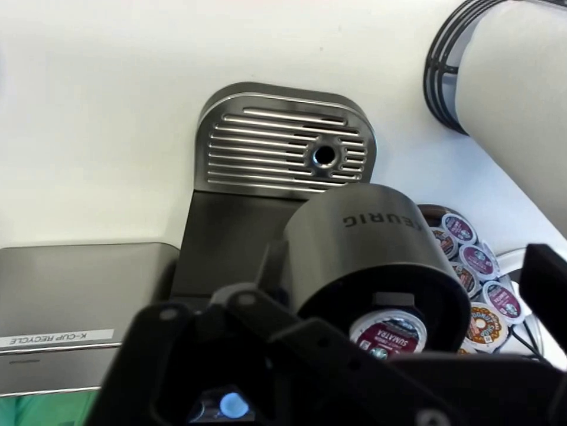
Is the Keurig coffee maker @ column 361, row 237 located more distant from the camera compared to pixel column 114, row 397?
A) Yes B) No

A)

How far into the scene is pixel column 417, row 139, counting from the camera?
A) 51.6 centimetres B) 76.8 centimetres

A)

Could you work out the distance between the coffee pod @ column 389, row 332 and pixel column 59, row 173?
A) 20.5 centimetres B) 42.6 centimetres C) 14.3 centimetres D) 29.6 centimetres

B)

Depth to pixel column 464, row 376, please.
A) 5.1 centimetres B) 15.0 centimetres C) 8.7 centimetres D) 3.0 centimetres

C)

Say the depth of the coffee pod @ column 389, row 332.
A) 46.2 centimetres B) 14.2 centimetres C) 7.8 centimetres D) 25.6 centimetres

D)

Is pixel column 386, row 401 nearer to the point the photo was taken from than pixel column 286, row 50?
A) Yes B) No

A)

From this vantage point, how far off is pixel column 209, row 121?
A) 6.9 centimetres B) 24.2 centimetres C) 12.9 centimetres D) 45.4 centimetres

D)

